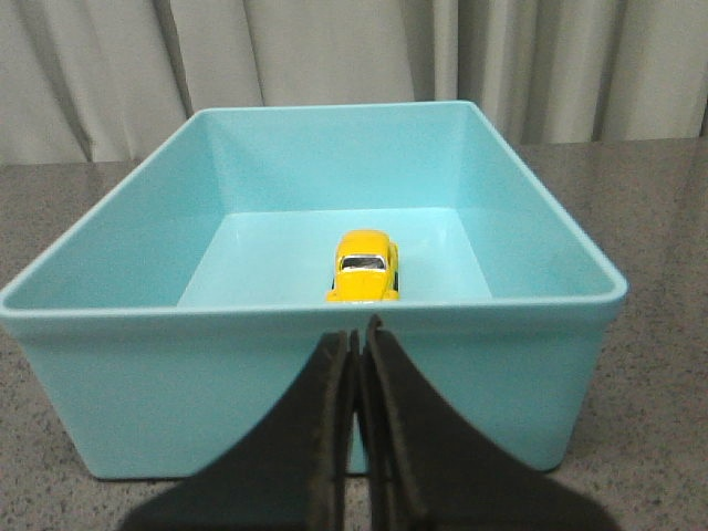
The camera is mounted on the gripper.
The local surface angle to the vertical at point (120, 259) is 2°.
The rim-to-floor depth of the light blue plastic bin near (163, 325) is 0.100 metres.
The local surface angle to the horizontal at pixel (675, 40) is 89°.
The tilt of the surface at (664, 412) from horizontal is 0°.
